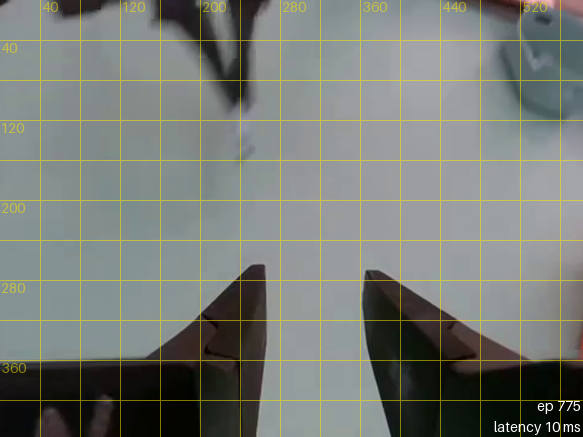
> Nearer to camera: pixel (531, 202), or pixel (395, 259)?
pixel (395, 259)
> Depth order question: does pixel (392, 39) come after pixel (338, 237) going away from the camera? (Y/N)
Y
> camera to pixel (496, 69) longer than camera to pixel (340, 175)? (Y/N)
Y
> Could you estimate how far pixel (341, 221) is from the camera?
0.336 metres
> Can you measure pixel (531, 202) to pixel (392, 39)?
0.253 metres
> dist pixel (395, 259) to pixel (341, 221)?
0.055 metres
